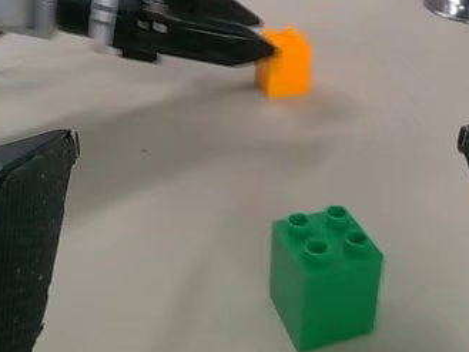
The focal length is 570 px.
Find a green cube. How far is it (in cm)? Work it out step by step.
Position in the image: (325, 278)
Edge pixels: (307, 213), (346, 340)
Size in the image = sqrt((346 - 307)**2 + (340 - 213)**2) = 133 px
Real size ~ 4.9 cm
Distance = focal length * real size / size in the image = 570 * 4.9 / 133 = 21.0 cm
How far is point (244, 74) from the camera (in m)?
0.436
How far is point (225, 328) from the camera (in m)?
0.217
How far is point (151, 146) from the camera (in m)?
0.337
